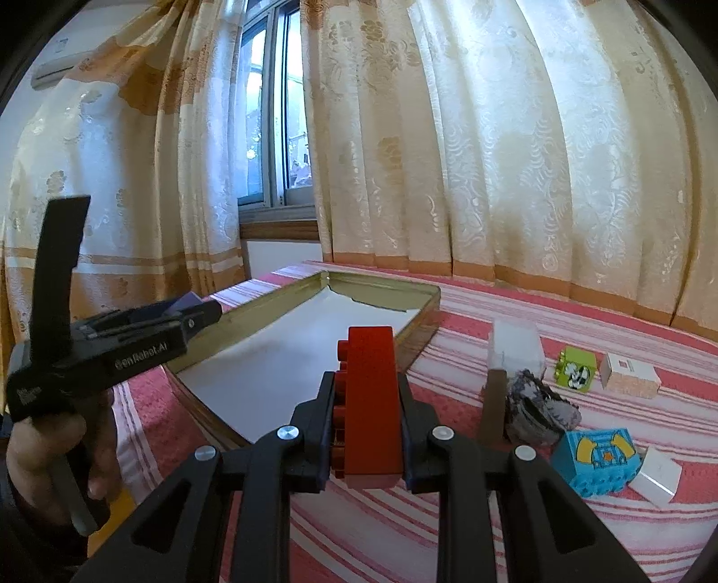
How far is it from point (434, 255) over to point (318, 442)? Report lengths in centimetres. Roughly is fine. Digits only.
51
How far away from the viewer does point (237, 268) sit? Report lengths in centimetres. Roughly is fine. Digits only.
94
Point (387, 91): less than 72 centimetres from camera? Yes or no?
Yes.
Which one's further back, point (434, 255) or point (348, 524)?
point (434, 255)
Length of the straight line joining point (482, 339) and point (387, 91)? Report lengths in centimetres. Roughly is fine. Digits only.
52
